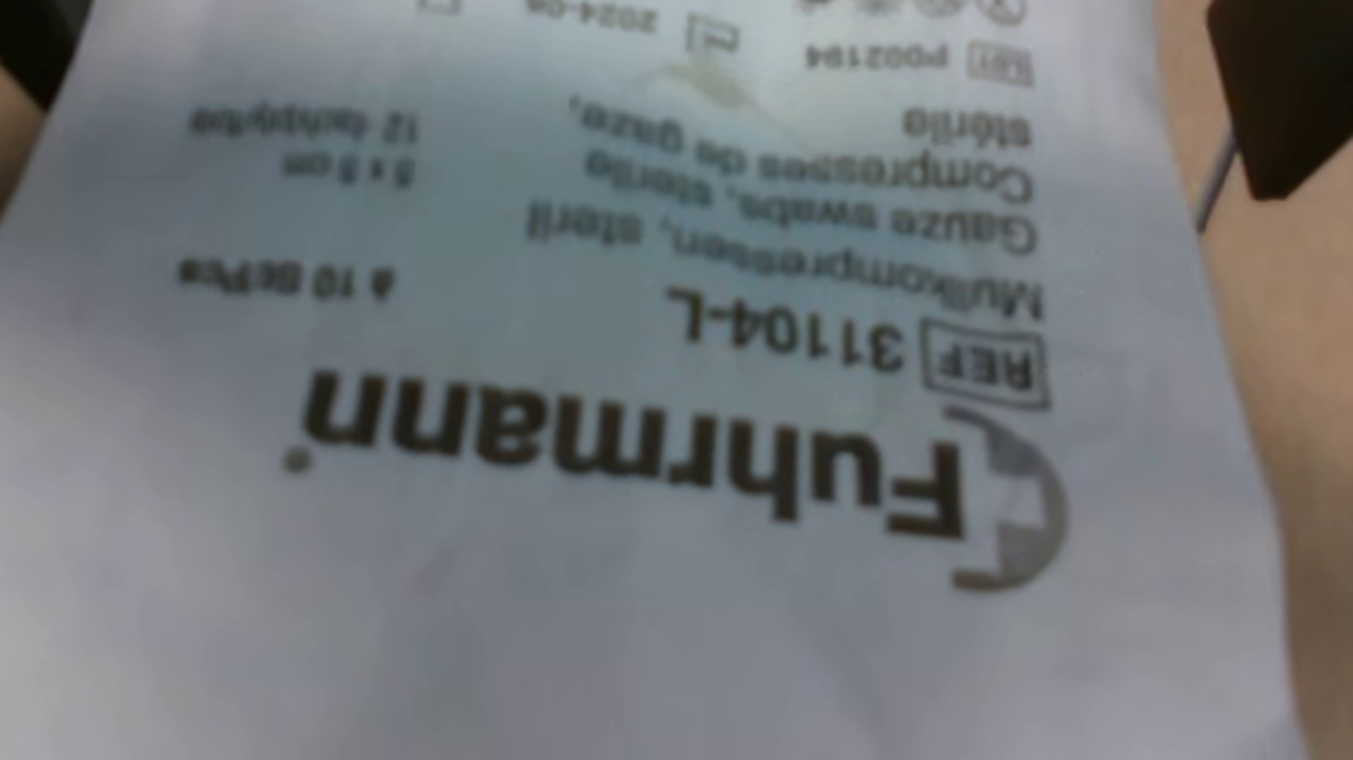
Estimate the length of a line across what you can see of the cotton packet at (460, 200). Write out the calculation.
Real span ≈ 6.9 cm
Opposite edges: (13, 200), (1185, 200)
Apparent span = 1185 - 13 = 1172 px
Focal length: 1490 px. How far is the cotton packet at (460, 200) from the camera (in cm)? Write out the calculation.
Depth = focal length × real span / apparent span = 1490 × 6.9 / 1172 = 8.8 cm
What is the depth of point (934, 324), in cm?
8.3
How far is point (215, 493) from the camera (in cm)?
7.5
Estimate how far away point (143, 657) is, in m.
0.072
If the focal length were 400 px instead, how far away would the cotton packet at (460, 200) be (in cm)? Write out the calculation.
Depth = focal length × real span / apparent span = 400 × 6.9 / 1172 = 2.4 cm
